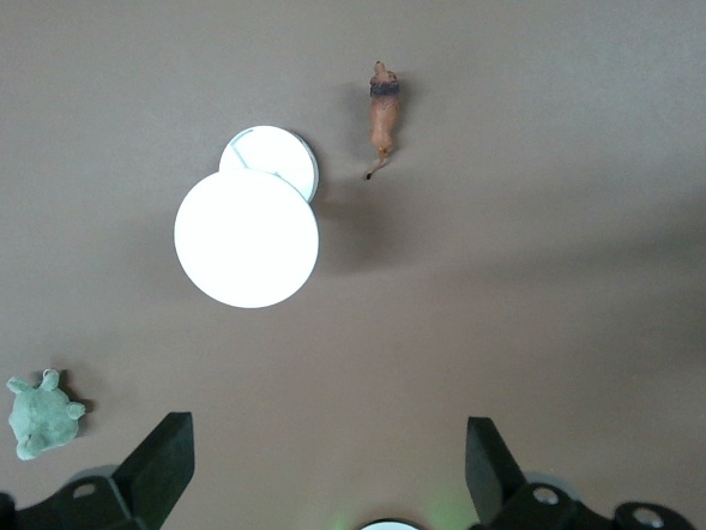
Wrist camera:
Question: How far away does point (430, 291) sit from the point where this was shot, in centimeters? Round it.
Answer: I'd estimate 62 centimeters.

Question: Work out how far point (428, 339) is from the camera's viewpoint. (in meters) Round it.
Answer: Close to 0.64 meters.

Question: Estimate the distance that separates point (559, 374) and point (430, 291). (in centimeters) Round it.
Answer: roughly 21 centimeters

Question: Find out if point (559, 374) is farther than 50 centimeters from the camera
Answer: yep

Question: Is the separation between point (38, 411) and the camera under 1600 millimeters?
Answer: yep

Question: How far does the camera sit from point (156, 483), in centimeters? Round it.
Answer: The camera is 12 centimeters from point (156, 483).

